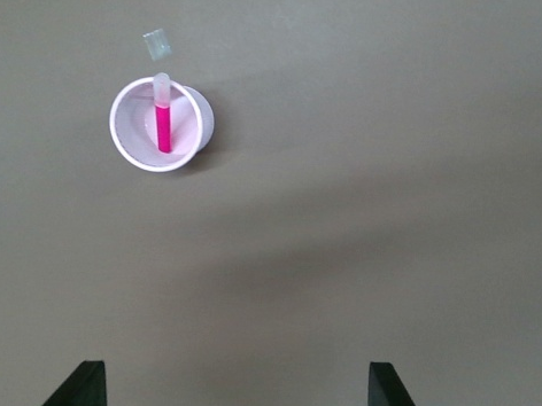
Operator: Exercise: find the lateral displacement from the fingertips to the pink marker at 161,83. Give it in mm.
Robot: 89 mm left
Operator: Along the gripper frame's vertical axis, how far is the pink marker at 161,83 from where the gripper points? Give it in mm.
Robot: 150 mm up
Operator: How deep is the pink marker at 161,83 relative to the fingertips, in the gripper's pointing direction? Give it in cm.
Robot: roughly 26.1 cm
